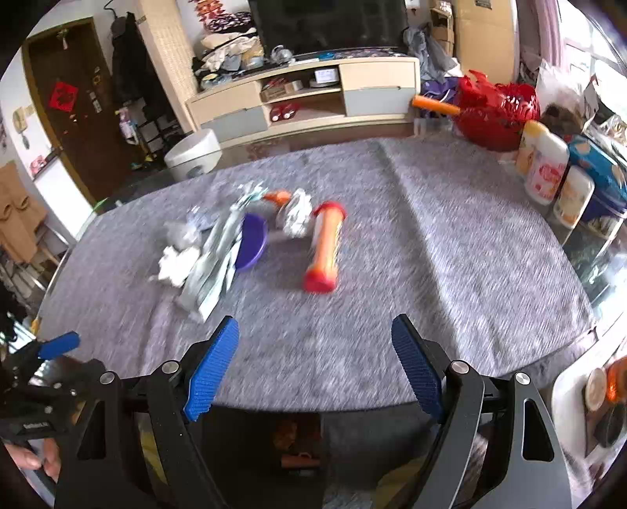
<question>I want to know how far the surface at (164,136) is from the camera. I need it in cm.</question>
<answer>165.4 cm</answer>
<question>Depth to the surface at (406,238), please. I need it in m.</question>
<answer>0.242 m</answer>
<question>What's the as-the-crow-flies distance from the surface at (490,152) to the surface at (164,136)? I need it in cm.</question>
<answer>229.9 cm</answer>
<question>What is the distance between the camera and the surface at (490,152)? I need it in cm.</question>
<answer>31.5 cm</answer>
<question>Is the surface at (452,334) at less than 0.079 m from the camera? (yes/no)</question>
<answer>No</answer>
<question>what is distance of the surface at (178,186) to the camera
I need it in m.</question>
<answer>0.436 m</answer>
